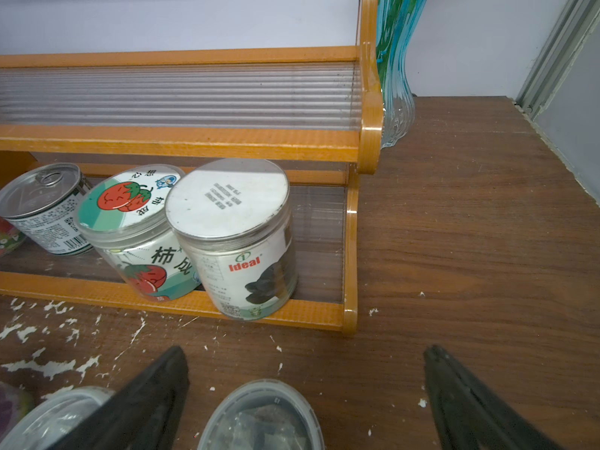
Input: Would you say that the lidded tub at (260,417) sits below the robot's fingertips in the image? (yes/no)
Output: Yes.
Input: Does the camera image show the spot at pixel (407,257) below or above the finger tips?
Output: Above.
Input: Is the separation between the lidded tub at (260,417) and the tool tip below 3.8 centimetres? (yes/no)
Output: No.
